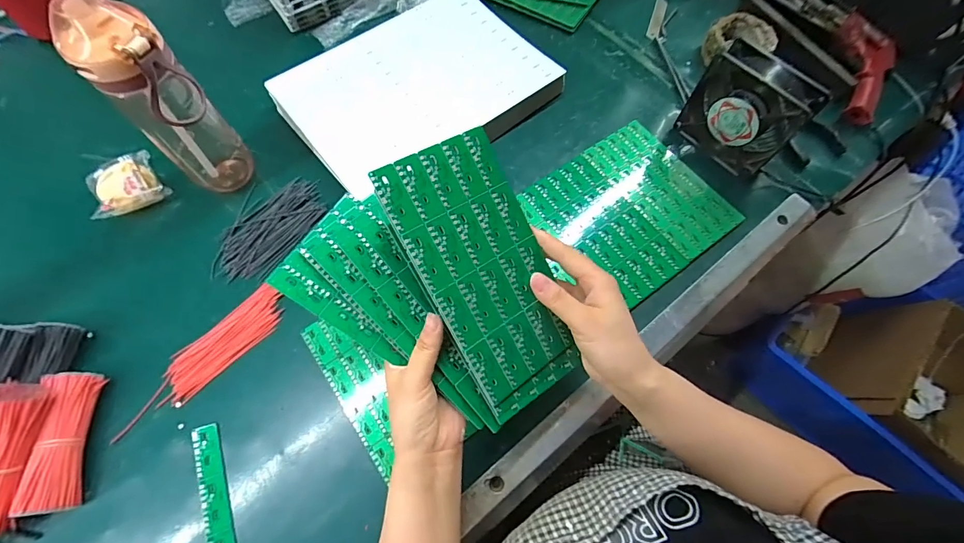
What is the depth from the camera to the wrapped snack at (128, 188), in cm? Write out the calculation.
Edge pixels: (91, 218), (171, 189)
Physical size across the line of sight ≈ 10.3 cm
Size in pixels = sqrt((171 - 91)^2 + (218 - 189)^2) = 85 px
Focal length ≈ 400 px
Depth = focal length * physical size / size in pixels = 400 * 10.3 / 85 = 48.5 cm
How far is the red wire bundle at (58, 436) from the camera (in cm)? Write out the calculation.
Edge pixels: (78, 372), (43, 514)
Physical size across the line of sight ≈ 13.6 cm
Size in pixels = sqrt((78 - 43)^2 + (514 - 372)^2) = 146 px
Depth = focal length * physical size / size in pixels = 400 * 13.6 / 146 = 37.3 cm
